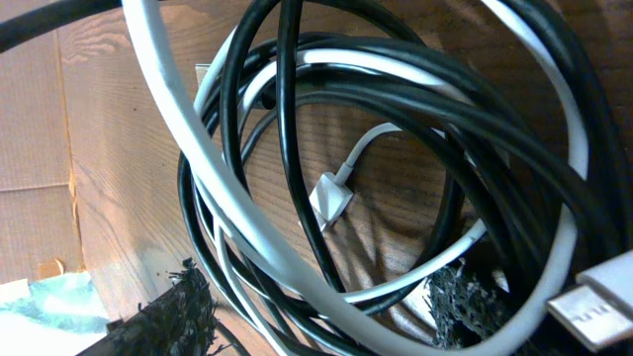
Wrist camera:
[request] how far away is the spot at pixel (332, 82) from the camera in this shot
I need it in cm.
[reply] 8
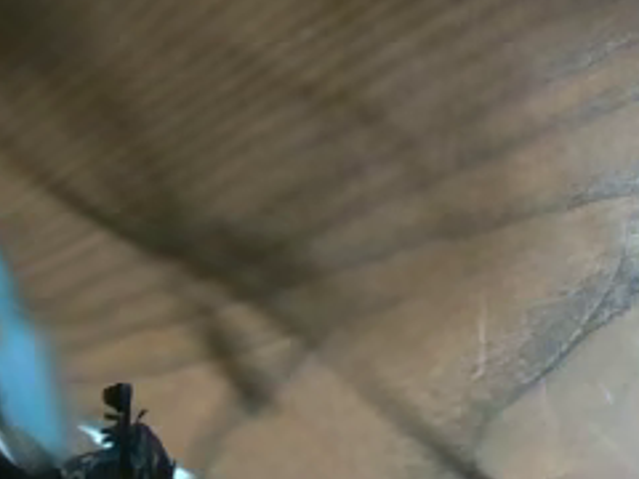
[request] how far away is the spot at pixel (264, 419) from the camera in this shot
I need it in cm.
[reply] 23
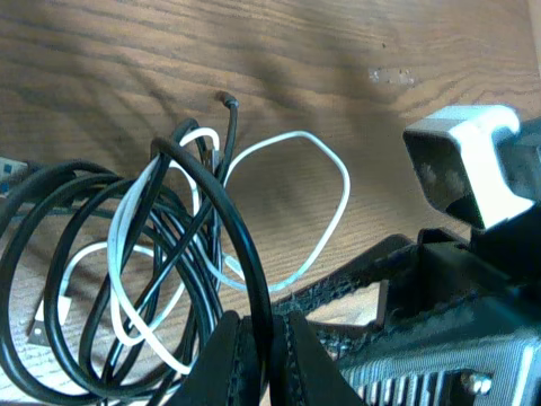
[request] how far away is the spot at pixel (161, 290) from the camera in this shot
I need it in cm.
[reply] 23
